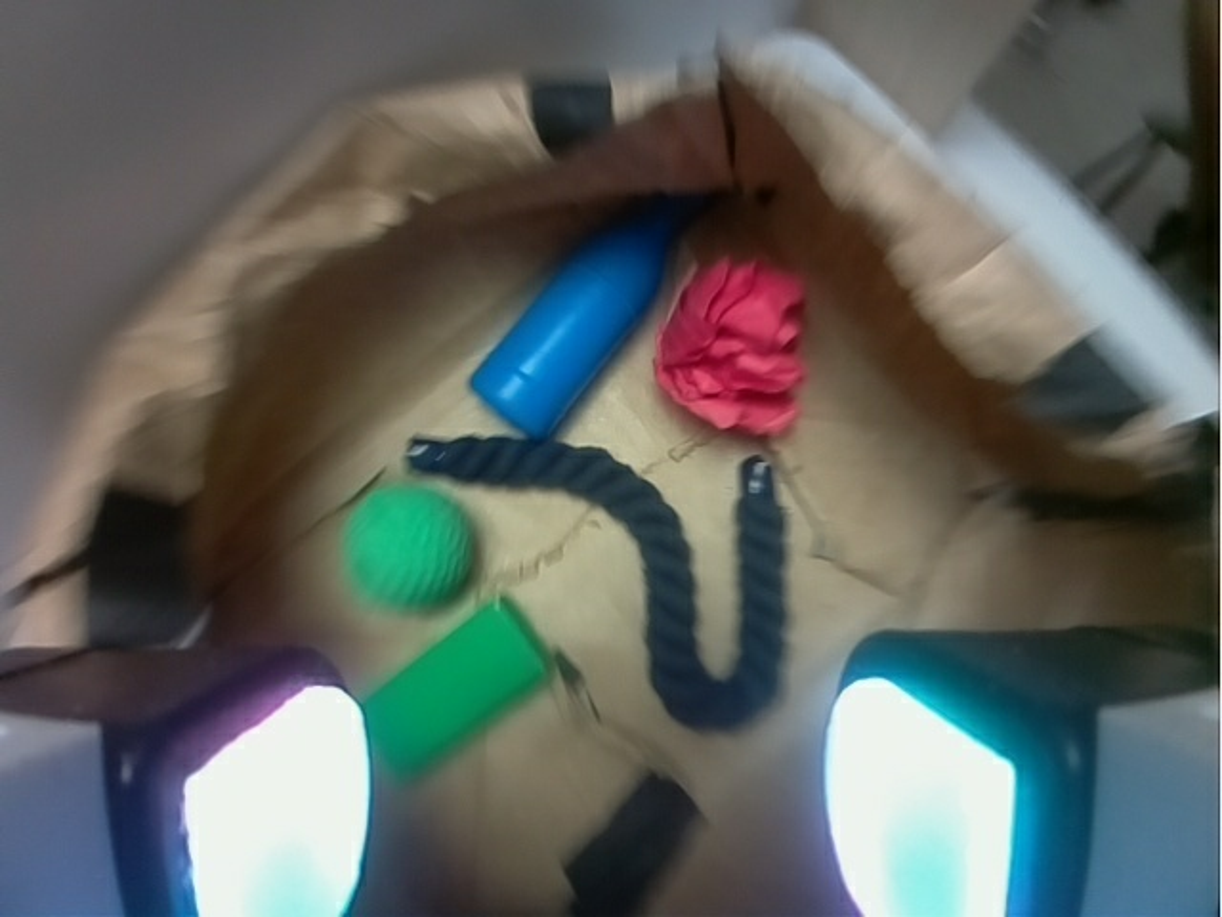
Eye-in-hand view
The width of the green block seen at (489, 663) is 3.1 cm.
A grasp on the green ball requires a jaw opening of about 3.8 cm.
The depth at the green ball is 18.8 cm.
